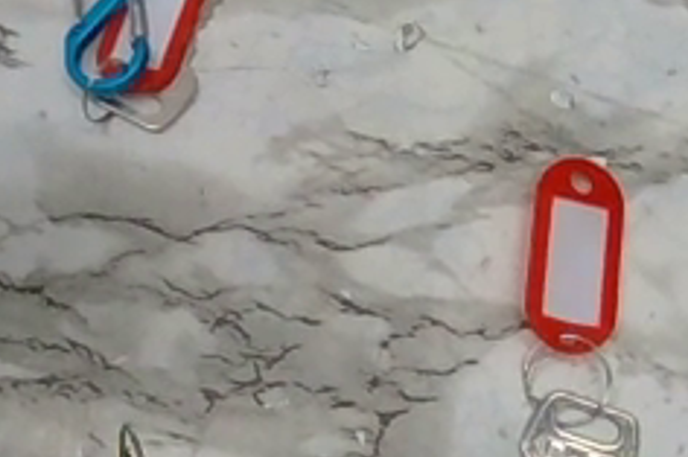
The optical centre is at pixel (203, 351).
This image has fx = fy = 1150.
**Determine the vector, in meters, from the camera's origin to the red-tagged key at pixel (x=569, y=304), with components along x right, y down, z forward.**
(0.085, -0.011, 0.266)

